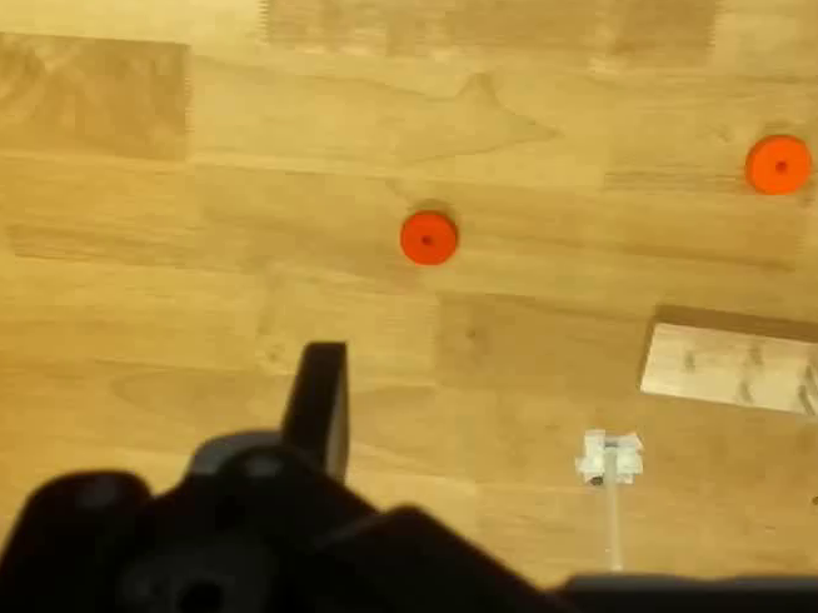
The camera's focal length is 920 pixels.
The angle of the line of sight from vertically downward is 26°.
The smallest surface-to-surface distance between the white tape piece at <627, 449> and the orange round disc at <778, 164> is 198 mm.
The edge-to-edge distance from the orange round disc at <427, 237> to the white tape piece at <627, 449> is 170 mm.
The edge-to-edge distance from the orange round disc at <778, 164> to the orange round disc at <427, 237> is 184 mm.
